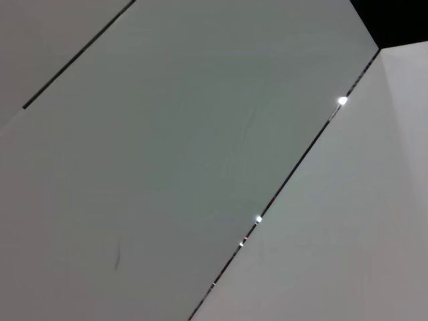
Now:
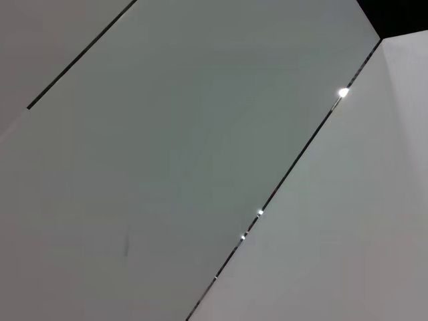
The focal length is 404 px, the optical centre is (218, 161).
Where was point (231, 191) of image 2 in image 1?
[230, 197]
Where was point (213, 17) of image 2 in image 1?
[214, 22]
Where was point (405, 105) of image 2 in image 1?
[405, 113]
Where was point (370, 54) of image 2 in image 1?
[369, 63]
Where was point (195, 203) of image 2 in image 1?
[193, 209]
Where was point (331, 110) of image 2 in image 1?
[330, 117]
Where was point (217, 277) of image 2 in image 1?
[215, 283]
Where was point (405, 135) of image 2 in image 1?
[405, 143]
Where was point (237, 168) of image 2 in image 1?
[235, 174]
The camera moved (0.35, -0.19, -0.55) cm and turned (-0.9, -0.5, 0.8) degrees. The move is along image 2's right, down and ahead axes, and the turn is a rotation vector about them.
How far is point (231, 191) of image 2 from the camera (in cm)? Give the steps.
Match in image 1: (230, 197)
Lens distortion: small
With the camera's turn undone = (230, 197) rotated by (0.9, 0.5, -0.8) degrees = (234, 190)
Shift in x = 234 - 231 = 3 px, too small to triangulate
Depth ~ 71.7 cm
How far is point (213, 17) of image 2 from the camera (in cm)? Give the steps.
Match in image 1: (214, 22)
Lens distortion: small
With the camera's turn undone = (214, 22) rotated by (0.9, 0.5, -0.8) degrees = (216, 15)
Shift in x = 216 - 213 = 3 px, too small to triangulate
Depth ~ 67.7 cm
